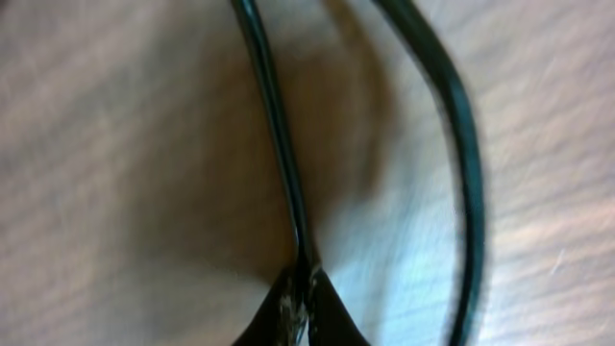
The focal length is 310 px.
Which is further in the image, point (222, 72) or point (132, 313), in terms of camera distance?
point (132, 313)

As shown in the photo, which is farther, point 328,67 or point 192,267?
point 192,267

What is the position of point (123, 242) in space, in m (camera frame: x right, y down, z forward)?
(-0.054, 0.020, 0.091)

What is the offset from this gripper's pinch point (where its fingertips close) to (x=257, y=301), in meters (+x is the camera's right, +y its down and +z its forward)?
(-0.015, 0.007, 0.003)

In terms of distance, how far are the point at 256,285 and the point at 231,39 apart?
2.75 inches

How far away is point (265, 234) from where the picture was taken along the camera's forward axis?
0.089 m

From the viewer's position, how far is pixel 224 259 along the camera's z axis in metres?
0.093

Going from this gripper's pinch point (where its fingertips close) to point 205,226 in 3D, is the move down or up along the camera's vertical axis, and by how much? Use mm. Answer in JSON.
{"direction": "up", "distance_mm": 19}

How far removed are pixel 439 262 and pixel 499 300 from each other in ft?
0.083

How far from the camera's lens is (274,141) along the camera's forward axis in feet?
0.261

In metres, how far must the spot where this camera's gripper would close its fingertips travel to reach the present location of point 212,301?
0.030

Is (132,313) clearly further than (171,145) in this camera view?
Yes

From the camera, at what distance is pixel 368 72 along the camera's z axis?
0.074 meters

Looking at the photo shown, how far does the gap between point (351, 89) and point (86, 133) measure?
2.69 inches

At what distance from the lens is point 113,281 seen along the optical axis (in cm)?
9.6

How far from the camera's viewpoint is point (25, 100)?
0.251 feet

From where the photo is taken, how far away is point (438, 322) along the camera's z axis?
0.101m

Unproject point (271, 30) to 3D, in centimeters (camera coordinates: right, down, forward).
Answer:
(-0.8, -3.3, 7.1)

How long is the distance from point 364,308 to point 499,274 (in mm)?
42

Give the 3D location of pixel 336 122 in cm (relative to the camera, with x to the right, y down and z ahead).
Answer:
(0.7, -1.3, 7.8)

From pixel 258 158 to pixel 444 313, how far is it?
0.253 feet

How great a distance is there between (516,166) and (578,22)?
0.035 metres

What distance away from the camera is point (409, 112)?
0.253 feet

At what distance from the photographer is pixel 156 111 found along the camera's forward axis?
77 millimetres

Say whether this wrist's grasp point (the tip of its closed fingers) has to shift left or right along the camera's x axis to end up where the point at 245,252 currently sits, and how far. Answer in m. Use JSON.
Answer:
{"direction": "left", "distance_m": 0.018}
